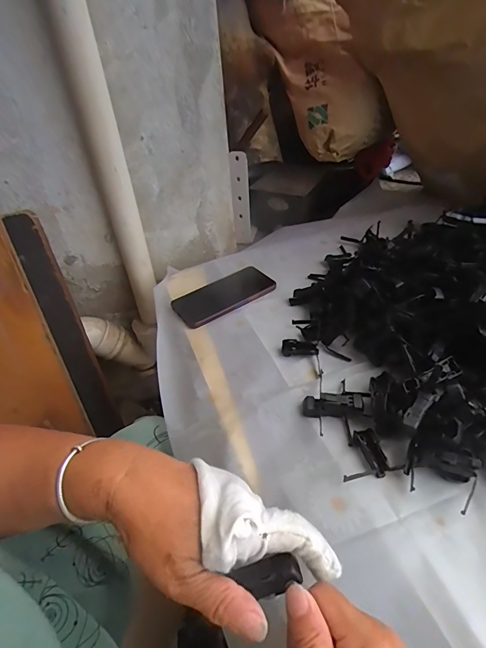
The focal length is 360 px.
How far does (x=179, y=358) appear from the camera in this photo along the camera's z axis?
19.67 inches

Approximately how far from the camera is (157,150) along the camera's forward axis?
1.951 ft

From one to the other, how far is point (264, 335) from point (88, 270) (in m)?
0.403

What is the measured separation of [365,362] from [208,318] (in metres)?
0.238

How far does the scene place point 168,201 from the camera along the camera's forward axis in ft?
2.165

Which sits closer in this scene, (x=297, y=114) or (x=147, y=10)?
(x=147, y=10)

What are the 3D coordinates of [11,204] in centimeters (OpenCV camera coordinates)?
(-38.8, -20.0, 60.3)

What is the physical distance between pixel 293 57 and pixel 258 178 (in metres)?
0.230

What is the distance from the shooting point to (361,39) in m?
0.596

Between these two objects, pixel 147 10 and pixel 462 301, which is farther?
pixel 147 10

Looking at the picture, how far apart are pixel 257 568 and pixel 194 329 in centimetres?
35.4

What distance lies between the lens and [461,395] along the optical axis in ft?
1.150

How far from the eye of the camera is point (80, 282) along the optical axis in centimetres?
72.2

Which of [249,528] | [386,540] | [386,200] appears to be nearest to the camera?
[249,528]

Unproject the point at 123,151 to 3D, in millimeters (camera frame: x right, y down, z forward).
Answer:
(-193, -280, 582)

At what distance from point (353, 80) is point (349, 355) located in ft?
1.660

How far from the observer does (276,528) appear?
22.4 cm

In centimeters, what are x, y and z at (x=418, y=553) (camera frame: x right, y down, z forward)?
(14.5, 18.9, 29.6)

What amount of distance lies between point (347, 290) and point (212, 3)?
0.442 metres

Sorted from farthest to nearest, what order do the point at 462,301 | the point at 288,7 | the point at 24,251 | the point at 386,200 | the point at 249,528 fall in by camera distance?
the point at 386,200 → the point at 288,7 → the point at 24,251 → the point at 462,301 → the point at 249,528

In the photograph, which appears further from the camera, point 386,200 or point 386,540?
point 386,200

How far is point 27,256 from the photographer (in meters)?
0.614

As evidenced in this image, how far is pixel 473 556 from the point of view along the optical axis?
0.293m
